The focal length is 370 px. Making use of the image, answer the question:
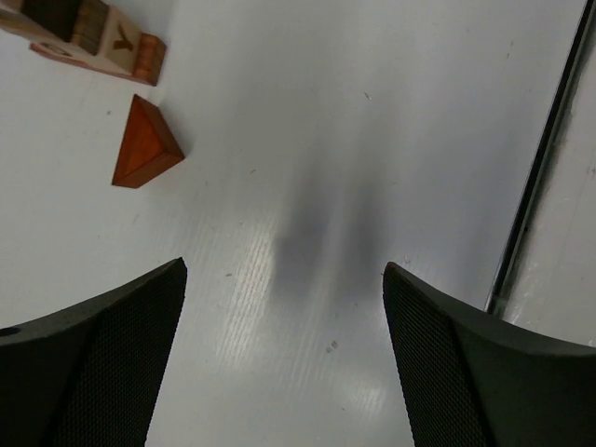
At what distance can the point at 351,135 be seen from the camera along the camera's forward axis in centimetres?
23.6

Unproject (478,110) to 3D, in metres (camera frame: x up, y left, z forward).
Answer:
(0.072, -0.113, 0.226)

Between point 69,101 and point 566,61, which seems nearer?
point 566,61

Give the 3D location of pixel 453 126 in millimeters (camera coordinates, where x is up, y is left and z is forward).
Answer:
(63, -98, 228)

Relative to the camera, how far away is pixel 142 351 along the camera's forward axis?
11.0cm

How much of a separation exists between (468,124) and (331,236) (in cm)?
11.1

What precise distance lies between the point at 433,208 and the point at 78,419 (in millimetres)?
209

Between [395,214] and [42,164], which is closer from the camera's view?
[395,214]

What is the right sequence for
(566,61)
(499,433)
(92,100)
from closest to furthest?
(499,433)
(566,61)
(92,100)

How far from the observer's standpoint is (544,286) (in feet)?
0.718

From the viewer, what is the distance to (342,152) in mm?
236

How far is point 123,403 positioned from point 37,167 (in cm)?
23.6

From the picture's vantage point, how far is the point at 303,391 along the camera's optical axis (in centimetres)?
24.2

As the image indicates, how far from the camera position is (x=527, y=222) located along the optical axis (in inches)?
8.74

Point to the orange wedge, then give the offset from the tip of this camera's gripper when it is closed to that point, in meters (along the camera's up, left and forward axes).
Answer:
(143, 145), offset (0.067, 0.088, 0.073)

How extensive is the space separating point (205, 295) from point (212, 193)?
0.070m

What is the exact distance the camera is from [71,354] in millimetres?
76

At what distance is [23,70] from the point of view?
26.3cm
